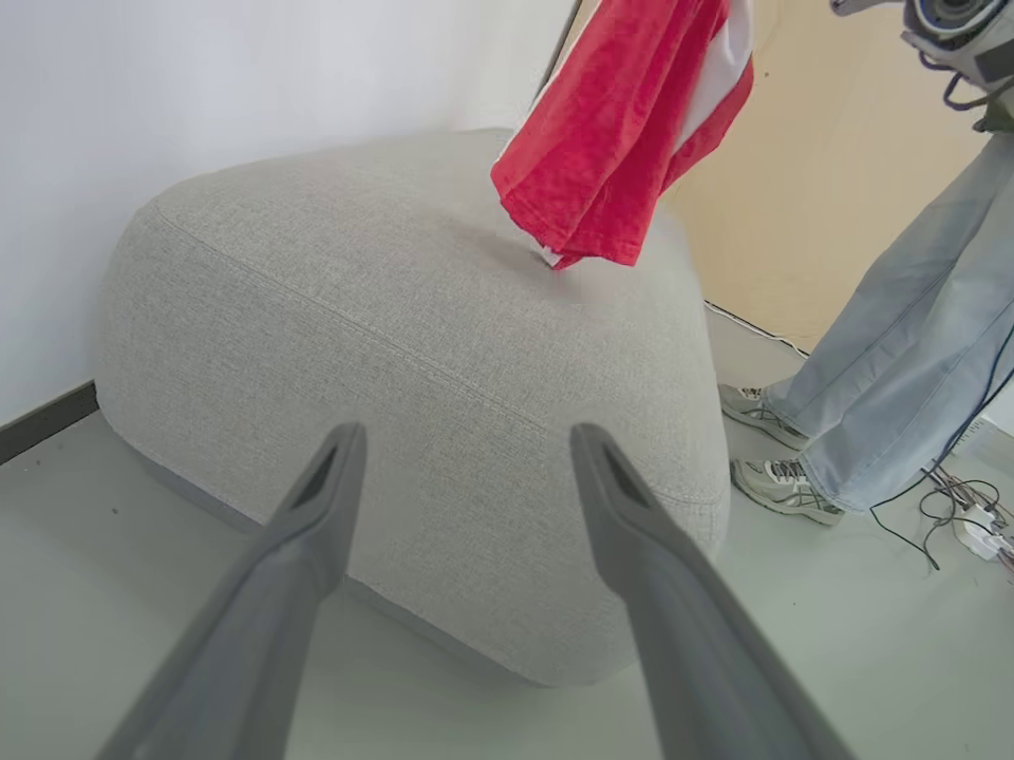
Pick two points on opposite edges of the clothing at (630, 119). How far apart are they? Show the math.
Actual size ≈ 13.0 cm
Edges: (556, 70), (695, 162)
Apparent size = √((695 - 556)² + (162 - 70)²) = 167 px
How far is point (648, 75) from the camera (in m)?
0.351
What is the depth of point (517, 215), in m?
0.407
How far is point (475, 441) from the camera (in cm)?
35.9
